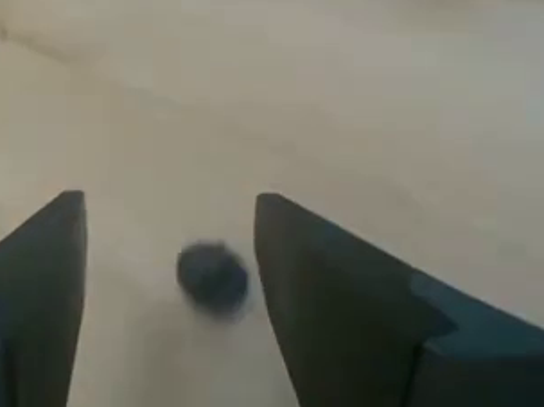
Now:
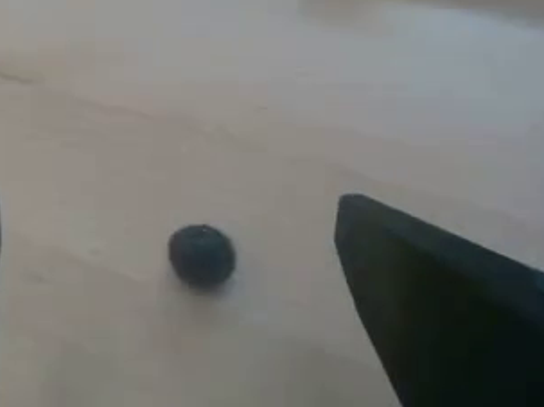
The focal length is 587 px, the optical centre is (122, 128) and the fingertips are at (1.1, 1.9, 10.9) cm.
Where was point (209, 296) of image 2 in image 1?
[220, 319]
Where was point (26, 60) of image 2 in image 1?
[74, 38]
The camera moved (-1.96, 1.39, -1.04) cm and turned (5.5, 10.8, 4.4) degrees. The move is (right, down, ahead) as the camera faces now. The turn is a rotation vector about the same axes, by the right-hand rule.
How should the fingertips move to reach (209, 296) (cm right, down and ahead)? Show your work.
Same point in image 1: (220, 319)
Lens distortion: small
With the camera's turn undone = (220, 319) rotated by (-5.5, -10.8, -4.4) degrees = (127, 376)
Shift in x = 127 - 209 = -82 px
Pixels from centre = 127 - 122 = 5 px
Depth = (focal length · move right - pixels from centre · move ahead) / shift = (587 · (-1.96) - 5 · (-1.04)) / (-82) = (-1150.52 - (-5.2)) / (-82) = -1145.32 / (-82) = 14.0 cm
Right of the camera = (x - centre x) · depth / focal length = (209 - 122) · 14.0 / 587 = 2.1 cm
Down from the camera = (y - centre y) · depth / focal length = (296 - 128) · 14.0 / 587 = 4.0 cm
From the fingertips = (right, down, depth) - fingertips = (2.1, 4.0, 14.0) - (1.1, 1.9, 10.9) = (1.0, 2.1, 3.1) cm
If I closed now, would that point be between the fingertips? no
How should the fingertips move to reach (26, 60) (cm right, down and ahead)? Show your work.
Same point in image 1: (74, 38)
Lens distortion: small
With the camera's turn undone = (74, 38) rotated by (-5.5, -10.8, -4.4) degrees = (-44, 101)
Shift in x = -44 - 26 = -70 px
Pixels from centre = -44 - 122 = -166 px
Depth = (focal length · move right - pixels from centre · move ahead) / shift = (587 · (-1.96) - (-166) · (-1.04)) / (-70) = (-1150.52 - 172.64) / (-70) = -1323.16 / (-70) = 18.9 cm
Right of the camera = (x - centre x) · depth / focal length = (26 - 122) · 18.9 / 587 = -3.1 cm
Down from the camera = (y - centre y) · depth / focal length = (60 - 128) · 18.9 / 587 = -2.2 cm
From the fingertips = (right, down, depth) - fingertips = (-3.1, -2.2, 18.9) - (1.1, 1.9, 10.9) = (-4.2, -4.1, 8.0) cm
If I closed now, would that point be between the fingertips? no
